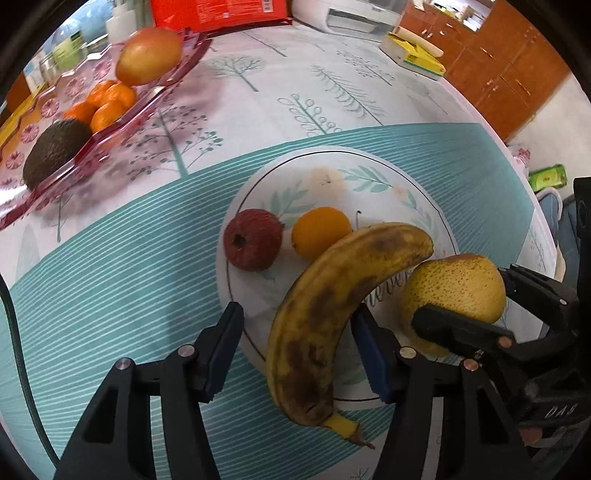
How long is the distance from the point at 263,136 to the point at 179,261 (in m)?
0.121

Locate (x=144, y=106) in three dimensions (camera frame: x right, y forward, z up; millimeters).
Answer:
(-79, 82, 76)

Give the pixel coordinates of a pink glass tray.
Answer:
[155, 99]

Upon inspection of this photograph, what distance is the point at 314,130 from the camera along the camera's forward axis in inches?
7.37

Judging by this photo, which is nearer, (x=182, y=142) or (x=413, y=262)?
(x=413, y=262)

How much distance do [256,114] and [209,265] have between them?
0.145m

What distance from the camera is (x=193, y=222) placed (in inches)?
5.45

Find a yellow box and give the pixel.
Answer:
(413, 55)

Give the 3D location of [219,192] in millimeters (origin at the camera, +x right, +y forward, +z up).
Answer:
(-52, 149, 40)

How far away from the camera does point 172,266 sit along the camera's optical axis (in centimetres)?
12.7

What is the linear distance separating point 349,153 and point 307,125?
4.7 centimetres

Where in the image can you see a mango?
[147,55]

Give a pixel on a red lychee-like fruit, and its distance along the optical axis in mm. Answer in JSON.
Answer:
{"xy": [253, 244], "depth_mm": 113}

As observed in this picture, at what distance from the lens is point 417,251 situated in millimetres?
104

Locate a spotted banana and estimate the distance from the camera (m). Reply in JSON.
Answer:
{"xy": [332, 306], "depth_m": 0.095}

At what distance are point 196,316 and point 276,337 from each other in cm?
5.5

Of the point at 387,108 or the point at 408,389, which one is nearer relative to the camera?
the point at 408,389

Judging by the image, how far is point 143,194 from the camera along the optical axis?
13.8 cm

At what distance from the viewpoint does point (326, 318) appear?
9.4cm

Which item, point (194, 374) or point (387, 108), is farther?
point (387, 108)

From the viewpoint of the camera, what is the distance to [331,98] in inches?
8.42

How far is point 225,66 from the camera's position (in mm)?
211

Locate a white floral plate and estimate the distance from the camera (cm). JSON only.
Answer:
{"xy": [388, 184], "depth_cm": 18.1}
